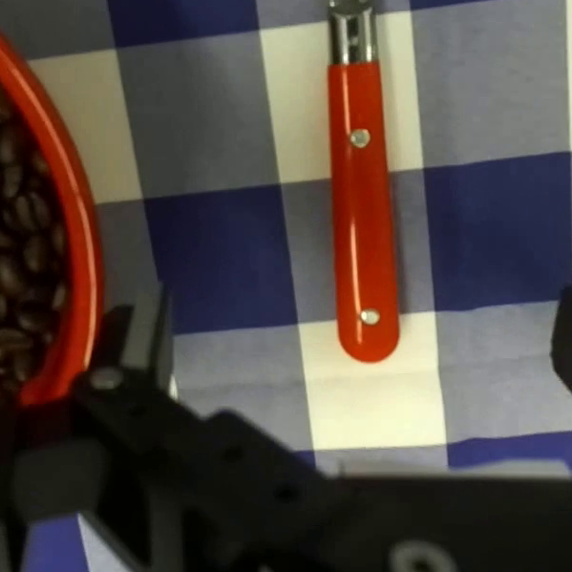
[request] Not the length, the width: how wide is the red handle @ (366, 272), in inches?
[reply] ~0.6 in
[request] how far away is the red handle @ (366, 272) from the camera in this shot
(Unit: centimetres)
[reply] ~19.9 cm
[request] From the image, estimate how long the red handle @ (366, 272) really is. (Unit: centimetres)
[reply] ~8.6 cm
